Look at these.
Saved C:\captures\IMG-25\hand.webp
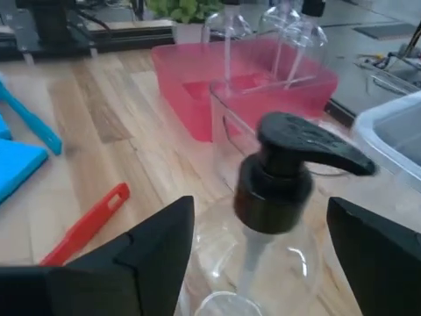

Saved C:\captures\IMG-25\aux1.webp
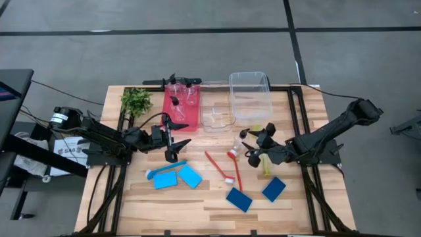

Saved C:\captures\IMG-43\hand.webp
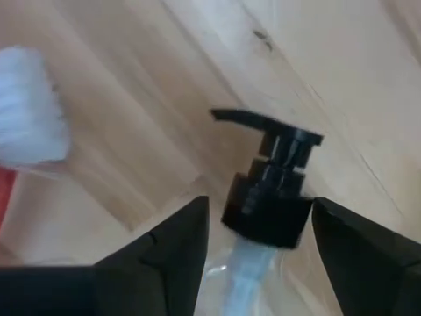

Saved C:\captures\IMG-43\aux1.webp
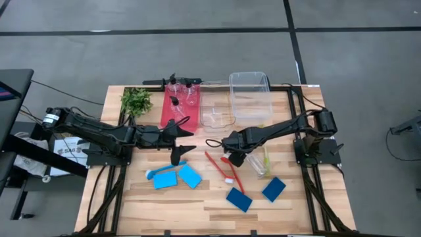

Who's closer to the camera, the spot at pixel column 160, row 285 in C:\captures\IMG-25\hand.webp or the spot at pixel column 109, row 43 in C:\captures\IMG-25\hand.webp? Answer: The spot at pixel column 160, row 285 in C:\captures\IMG-25\hand.webp.
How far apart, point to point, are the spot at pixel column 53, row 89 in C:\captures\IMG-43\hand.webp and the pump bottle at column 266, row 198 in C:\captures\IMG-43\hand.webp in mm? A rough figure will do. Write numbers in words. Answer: Ninety-nine millimetres.
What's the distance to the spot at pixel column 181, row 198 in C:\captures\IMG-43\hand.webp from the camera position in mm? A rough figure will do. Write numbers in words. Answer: One hundred forty millimetres.
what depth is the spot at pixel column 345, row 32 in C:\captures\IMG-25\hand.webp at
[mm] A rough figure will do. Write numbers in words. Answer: Three thousand five hundred twenty-six millimetres.
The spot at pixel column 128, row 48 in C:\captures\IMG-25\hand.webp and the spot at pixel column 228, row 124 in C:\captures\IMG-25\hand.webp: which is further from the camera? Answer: The spot at pixel column 128, row 48 in C:\captures\IMG-25\hand.webp.
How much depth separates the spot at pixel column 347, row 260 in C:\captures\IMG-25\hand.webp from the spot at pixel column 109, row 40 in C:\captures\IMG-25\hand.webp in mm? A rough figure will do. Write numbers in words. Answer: Four hundred seventy-two millimetres.
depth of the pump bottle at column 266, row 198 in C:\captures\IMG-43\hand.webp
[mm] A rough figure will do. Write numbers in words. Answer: One hundred three millimetres.
